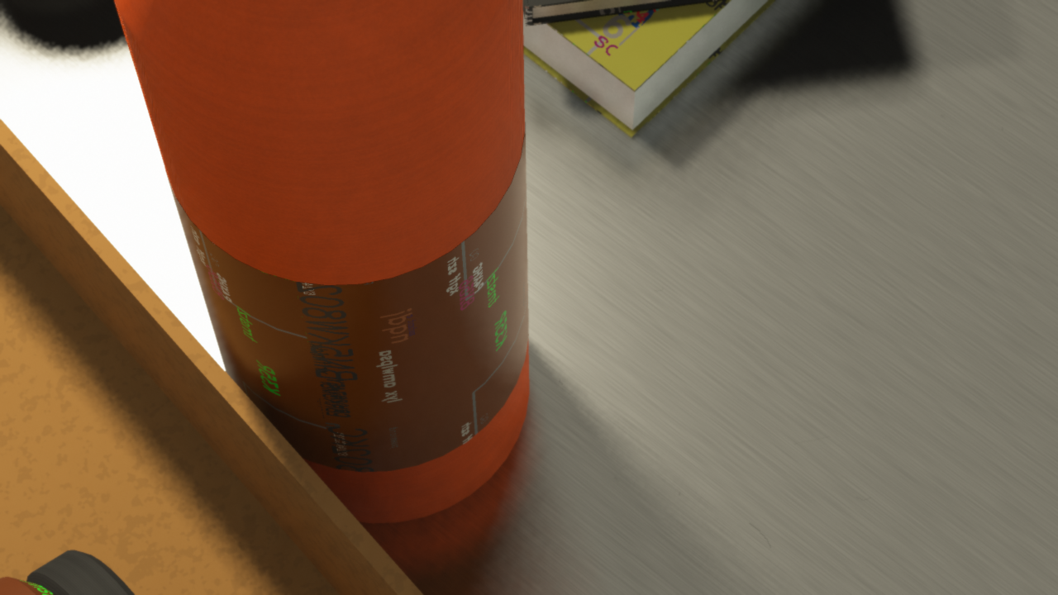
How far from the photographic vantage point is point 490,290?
575 mm

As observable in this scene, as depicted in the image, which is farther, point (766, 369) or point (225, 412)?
point (766, 369)

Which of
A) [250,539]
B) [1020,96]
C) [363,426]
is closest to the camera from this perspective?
[363,426]

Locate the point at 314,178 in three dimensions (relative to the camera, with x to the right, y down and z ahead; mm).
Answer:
(-46, -25, 488)

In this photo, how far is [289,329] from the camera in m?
0.560

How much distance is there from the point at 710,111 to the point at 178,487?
8.17 inches

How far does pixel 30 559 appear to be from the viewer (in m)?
0.665

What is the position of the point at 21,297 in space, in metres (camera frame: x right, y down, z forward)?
(-0.156, 0.000, 0.703)

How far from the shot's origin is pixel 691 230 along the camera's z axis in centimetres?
71.5

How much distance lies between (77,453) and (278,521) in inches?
2.58

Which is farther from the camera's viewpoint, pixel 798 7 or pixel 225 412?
pixel 798 7

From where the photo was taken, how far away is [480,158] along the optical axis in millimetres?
514

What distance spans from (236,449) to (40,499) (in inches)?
2.74

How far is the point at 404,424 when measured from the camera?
0.610m

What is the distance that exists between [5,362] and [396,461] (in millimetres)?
139

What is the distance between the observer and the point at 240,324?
1.885ft

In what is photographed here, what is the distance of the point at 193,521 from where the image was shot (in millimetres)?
670

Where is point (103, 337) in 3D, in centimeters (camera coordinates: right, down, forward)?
(-12.9, 1.2, 69.7)

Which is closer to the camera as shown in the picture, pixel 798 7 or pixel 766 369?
pixel 766 369

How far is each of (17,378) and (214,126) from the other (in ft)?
0.778

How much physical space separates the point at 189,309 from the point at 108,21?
11.1cm

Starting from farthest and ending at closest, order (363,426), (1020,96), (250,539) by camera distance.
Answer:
(1020,96) → (250,539) → (363,426)

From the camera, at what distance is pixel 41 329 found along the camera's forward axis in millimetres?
698
